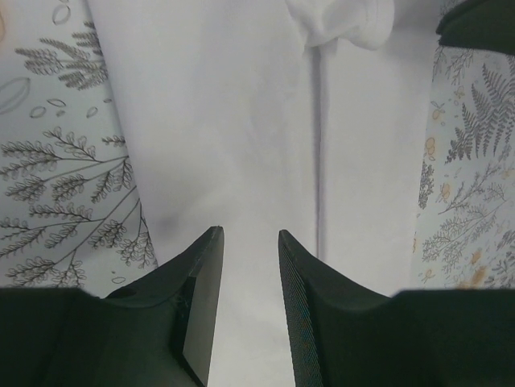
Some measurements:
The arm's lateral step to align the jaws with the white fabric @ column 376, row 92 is 3.5in right.
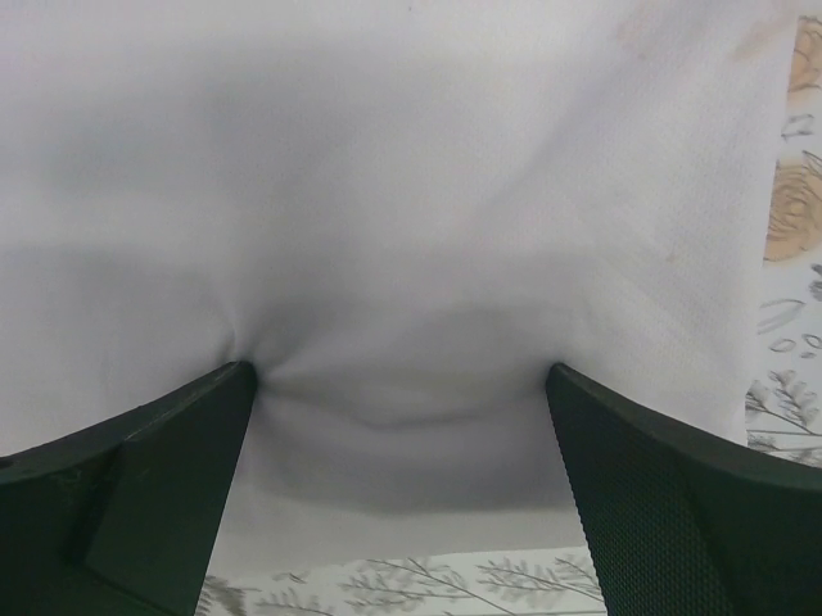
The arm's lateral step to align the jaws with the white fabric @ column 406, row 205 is 0.1in right.
